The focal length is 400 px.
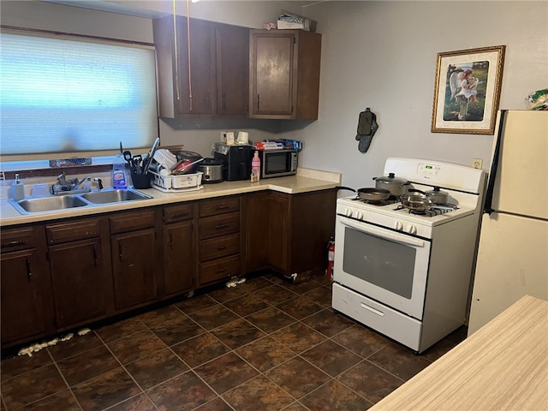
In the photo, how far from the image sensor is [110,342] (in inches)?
105

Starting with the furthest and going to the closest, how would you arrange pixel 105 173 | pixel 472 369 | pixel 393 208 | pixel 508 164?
pixel 105 173
pixel 393 208
pixel 508 164
pixel 472 369

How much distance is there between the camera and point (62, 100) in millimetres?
2959

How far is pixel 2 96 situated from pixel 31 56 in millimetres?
340

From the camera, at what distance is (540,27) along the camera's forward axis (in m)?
2.45

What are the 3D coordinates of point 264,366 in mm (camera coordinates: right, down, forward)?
(-60, 984, 2453)

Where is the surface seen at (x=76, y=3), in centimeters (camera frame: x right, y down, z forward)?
(-141, -144, 287)

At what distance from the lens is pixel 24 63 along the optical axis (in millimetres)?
2762

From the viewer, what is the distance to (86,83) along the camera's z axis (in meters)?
3.05

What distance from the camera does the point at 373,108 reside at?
11.3ft

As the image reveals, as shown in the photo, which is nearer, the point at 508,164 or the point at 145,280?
the point at 508,164

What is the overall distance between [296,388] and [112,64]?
8.86 ft

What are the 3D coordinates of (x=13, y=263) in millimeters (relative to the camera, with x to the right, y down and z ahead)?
(-1536, 340, 2369)

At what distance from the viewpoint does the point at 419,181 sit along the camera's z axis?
3.01 meters

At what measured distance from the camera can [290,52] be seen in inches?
142

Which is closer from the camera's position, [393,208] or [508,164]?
[508,164]

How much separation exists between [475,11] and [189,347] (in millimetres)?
2951

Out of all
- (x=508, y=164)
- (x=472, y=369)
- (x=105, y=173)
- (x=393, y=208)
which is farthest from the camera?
(x=105, y=173)

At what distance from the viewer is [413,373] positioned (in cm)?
240

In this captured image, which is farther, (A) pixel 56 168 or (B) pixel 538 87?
(A) pixel 56 168

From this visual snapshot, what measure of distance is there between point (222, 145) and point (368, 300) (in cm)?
190

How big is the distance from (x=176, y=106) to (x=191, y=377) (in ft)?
6.87

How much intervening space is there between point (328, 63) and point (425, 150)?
129 centimetres
